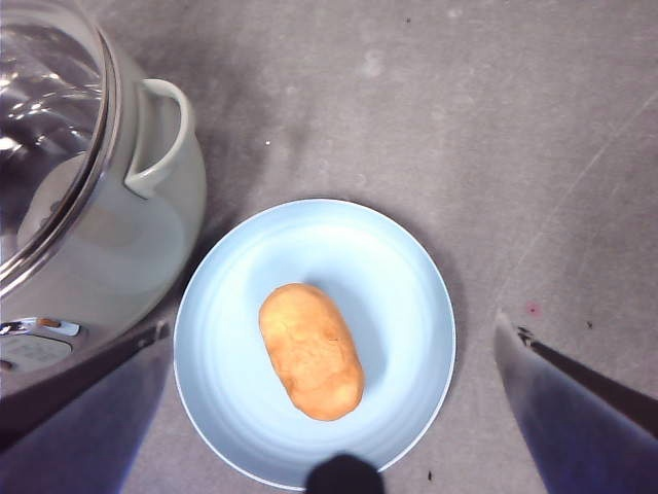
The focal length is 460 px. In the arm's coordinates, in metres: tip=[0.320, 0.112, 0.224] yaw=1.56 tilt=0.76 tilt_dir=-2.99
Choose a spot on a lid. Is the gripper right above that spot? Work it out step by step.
Lid: at (51, 50)
Spot straight below the gripper: (379, 392)
Gap right in the picture: about -0.219 m
Gap up in the picture: about 0.223 m
Picture right, in the arm's axes = (cos(yaw), sin(yaw)) = (cos(1.56), sin(1.56)) = (0.011, 1.000)
Picture up, in the arm's axes = (-sin(yaw), cos(yaw)) = (-1.000, 0.011)
Move = gap right * picture right + gap up * picture up = -0.219 * (0.011, 1.000) + 0.223 * (-1.000, 0.011) = (-0.225, -0.217) m
New position = tip + move = (0.320, 0.112) + (-0.225, -0.217) = (0.095, -0.105) m
Length of the move = sqrt((-0.225)^2 + (-0.217)^2) = 0.313 m
Lined up (within 0.02 m)? 0.313 >= 0.02, so no
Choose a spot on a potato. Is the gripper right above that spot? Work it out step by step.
Potato: at (304, 331)
Spot straight below the gripper: (379, 392)
Gap right in the picture: about -0.042 m
Gap up in the picture: about 0.032 m
Picture right, in the arm's axes = (cos(yaw), sin(yaw)) = (cos(1.56), sin(1.56)) = (0.011, 1.000)
Picture up, in the arm's axes = (-sin(yaw), cos(yaw)) = (-1.000, 0.011)
Move = gap right * picture right + gap up * picture up = -0.042 * (0.011, 1.000) + 0.032 * (-1.000, 0.011) = (-0.032, -0.042) m
New position = tip + move = (0.320, 0.112) + (-0.032, -0.042) = (0.288, 0.070) m
Length of the move = sqrt((-0.032)^2 + (-0.042)^2) = 0.053 m
Lined up (within 0.02 m)? 0.053 >= 0.02, so no
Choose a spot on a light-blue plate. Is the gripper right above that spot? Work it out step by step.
Light-blue plate: at (341, 247)
Spot straight below the gripper: (379, 392)
Gap right in the picture: about -0.026 m
Gap up in the picture: about 0.107 m
Picture right, in the arm's axes = (cos(yaw), sin(yaw)) = (cos(1.56), sin(1.56)) = (0.011, 1.000)
Picture up, in the arm's axes = (-sin(yaw), cos(yaw)) = (-1.000, 0.011)
Move = gap right * picture right + gap up * picture up = -0.026 * (0.011, 1.000) + 0.107 * (-1.000, 0.011) = (-0.107, -0.025) m
New position = tip + move = (0.320, 0.112) + (-0.107, -0.025) = (0.213, 0.087) m
Length of the move = sqrt((-0.107)^2 + (-0.025)^2) = 0.110 m
Lined up (within 0.02 m)? 0.110 >= 0.02, so no
